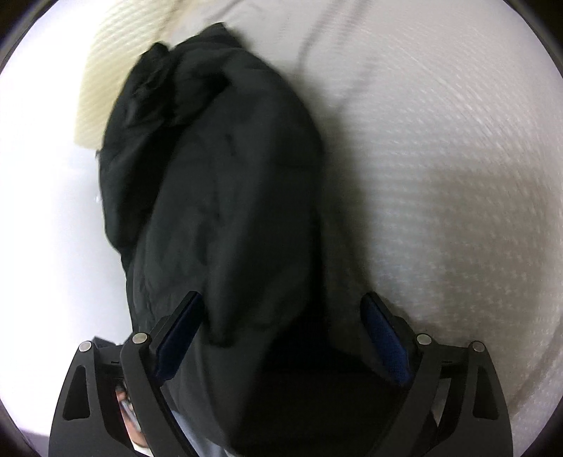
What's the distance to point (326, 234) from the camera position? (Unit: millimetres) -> around 123 millimetres
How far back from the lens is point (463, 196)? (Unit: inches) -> around 2.5 inches
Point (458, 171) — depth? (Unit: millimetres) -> around 64 millimetres
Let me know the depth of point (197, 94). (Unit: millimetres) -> around 180 millimetres
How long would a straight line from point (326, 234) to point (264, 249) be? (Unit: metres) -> around 0.046 metres
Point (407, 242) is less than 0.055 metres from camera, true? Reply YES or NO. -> NO
